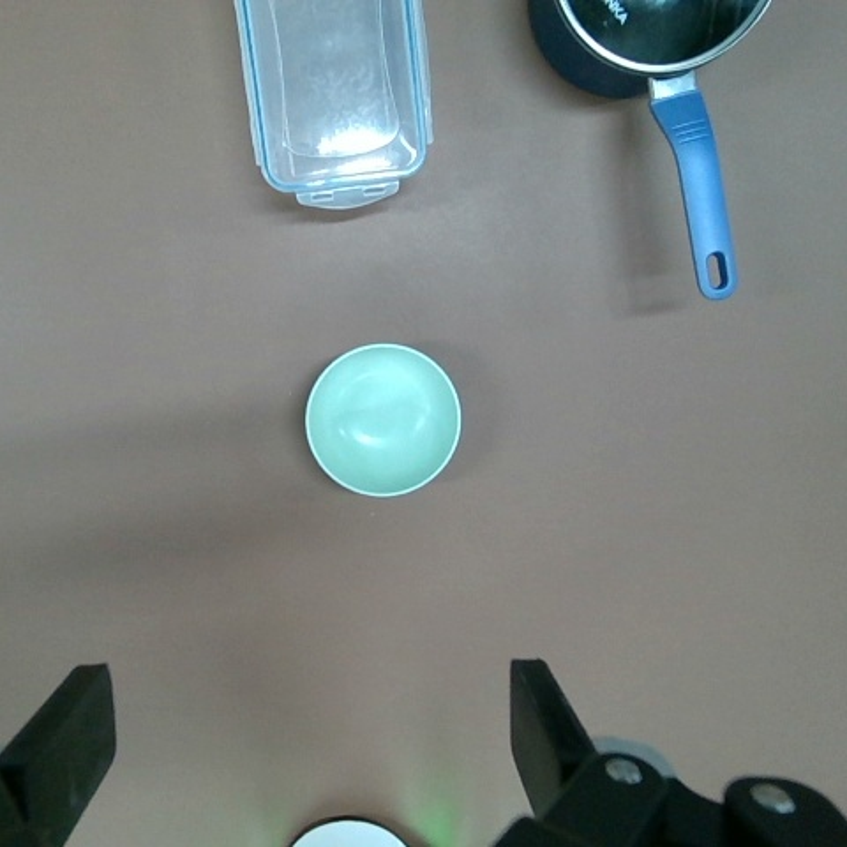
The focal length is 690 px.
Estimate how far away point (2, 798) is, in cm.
10.2
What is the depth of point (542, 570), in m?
0.666
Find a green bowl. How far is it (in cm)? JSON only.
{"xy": [382, 410], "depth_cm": 63.4}
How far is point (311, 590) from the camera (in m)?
0.668
